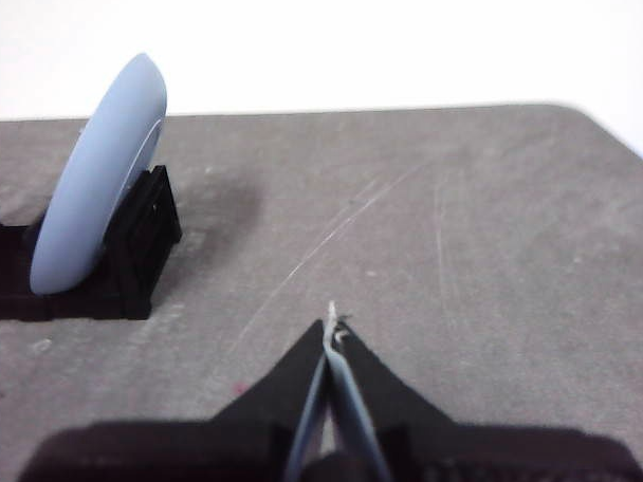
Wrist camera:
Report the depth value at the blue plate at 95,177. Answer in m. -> around 0.289 metres
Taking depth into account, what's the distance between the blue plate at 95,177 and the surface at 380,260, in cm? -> around 24.3 centimetres
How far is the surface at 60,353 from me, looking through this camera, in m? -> around 0.350 metres
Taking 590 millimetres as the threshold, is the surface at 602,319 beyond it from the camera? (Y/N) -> N
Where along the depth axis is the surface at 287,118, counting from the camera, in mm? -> around 724 millimetres
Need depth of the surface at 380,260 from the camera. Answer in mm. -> around 432 millimetres
